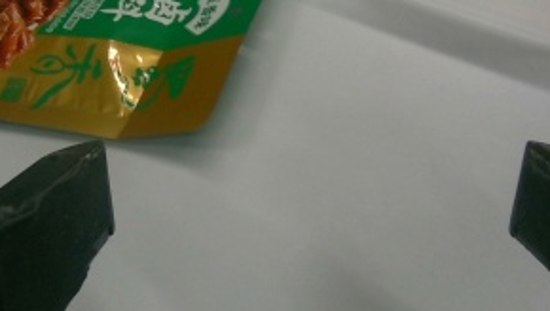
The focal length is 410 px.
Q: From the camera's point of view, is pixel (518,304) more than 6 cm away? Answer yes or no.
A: yes
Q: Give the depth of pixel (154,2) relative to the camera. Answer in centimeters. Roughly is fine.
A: 24 cm from the camera.
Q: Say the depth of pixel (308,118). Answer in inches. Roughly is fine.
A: Estimated at 8 in.
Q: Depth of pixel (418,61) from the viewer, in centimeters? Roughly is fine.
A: That's 21 cm.
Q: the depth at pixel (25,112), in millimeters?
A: Roughly 211 mm.
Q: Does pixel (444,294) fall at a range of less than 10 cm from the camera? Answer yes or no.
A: no
